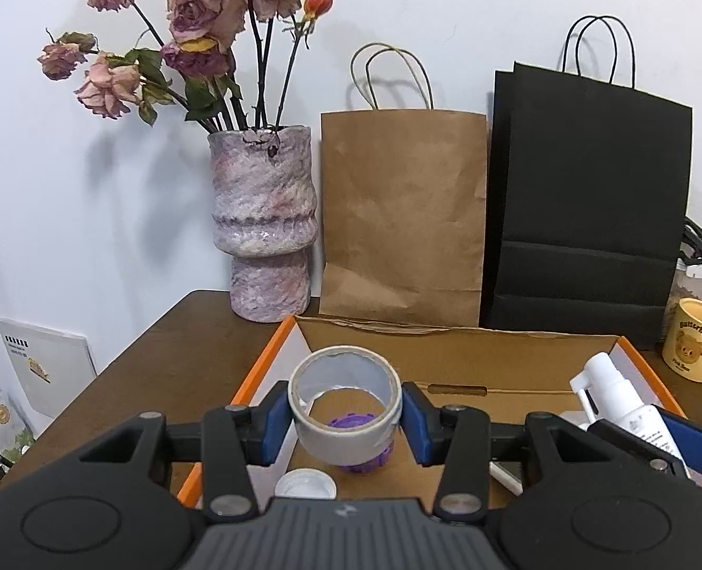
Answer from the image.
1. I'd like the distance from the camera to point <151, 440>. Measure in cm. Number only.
7.8
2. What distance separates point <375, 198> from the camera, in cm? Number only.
47.3
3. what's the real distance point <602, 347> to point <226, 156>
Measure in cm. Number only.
44.9
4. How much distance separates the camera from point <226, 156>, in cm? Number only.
41.2
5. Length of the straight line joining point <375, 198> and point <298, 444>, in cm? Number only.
30.1
